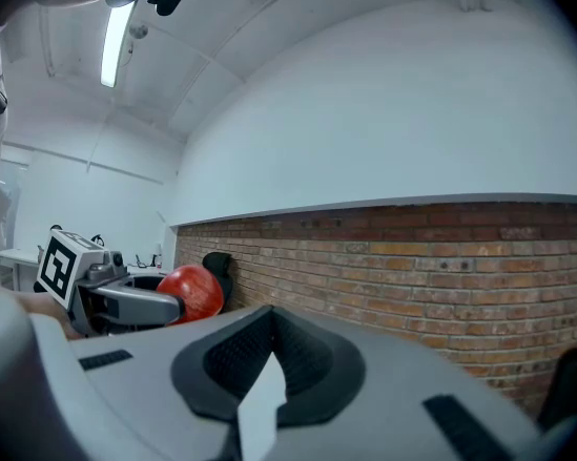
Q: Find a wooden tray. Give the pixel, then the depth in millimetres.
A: Not in the image.
